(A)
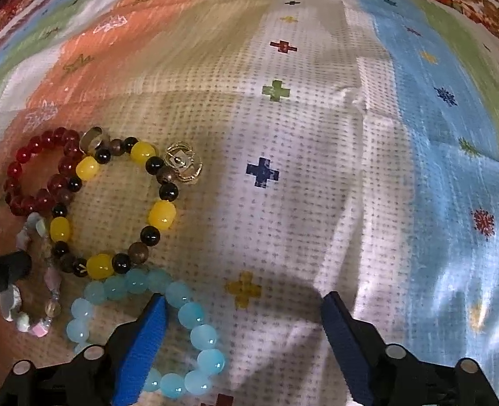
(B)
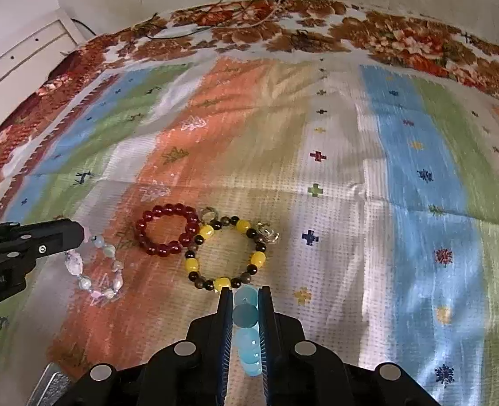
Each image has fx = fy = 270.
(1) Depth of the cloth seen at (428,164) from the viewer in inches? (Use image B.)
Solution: 11.9 in
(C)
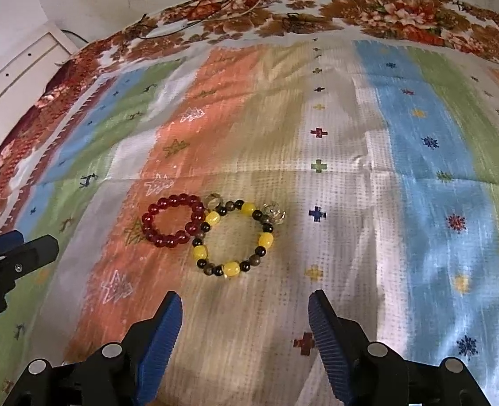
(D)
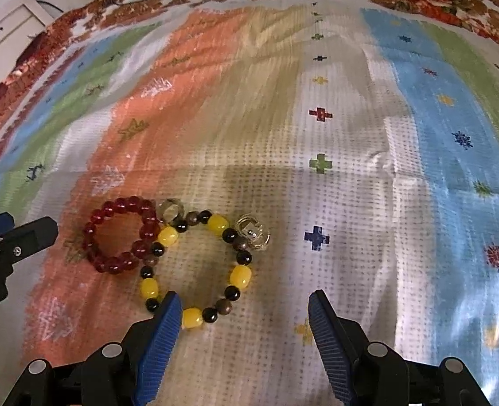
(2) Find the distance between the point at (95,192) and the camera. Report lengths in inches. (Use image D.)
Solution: 9.0 in
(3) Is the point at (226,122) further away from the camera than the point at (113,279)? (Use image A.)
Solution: Yes
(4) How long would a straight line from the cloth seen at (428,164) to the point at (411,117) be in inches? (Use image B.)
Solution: 4.7 in
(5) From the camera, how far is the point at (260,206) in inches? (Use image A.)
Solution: 5.1 in
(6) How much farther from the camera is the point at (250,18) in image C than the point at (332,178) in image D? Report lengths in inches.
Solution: 18.3 in
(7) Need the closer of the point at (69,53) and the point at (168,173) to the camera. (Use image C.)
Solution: The point at (168,173)
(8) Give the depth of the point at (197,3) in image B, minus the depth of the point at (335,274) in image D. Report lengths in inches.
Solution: 25.7 in
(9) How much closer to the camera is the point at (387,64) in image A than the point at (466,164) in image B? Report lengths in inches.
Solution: 4.9 in
